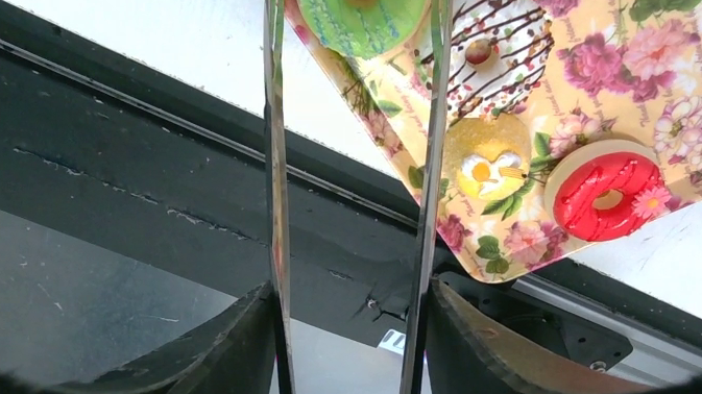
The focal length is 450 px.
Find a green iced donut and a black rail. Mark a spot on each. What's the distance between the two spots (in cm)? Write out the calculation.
Green iced donut: at (363, 10), depth ≈ 21.9 cm
Black rail: at (119, 133), depth ≈ 30.8 cm
Difference in the image plane ≈ 17.1 cm
Depth difference = 30.8 − 21.9 = 8.9 cm
Total distance = √(difference in the image plane² + depth difference²) = √(17.1² + 8.9²) = 19.3 cm
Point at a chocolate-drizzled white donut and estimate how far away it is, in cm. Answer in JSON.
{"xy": [480, 42], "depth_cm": 22.6}
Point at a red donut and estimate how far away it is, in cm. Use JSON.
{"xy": [606, 192], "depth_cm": 28.1}
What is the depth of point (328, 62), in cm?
25.5
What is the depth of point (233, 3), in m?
0.251
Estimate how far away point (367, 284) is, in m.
0.375
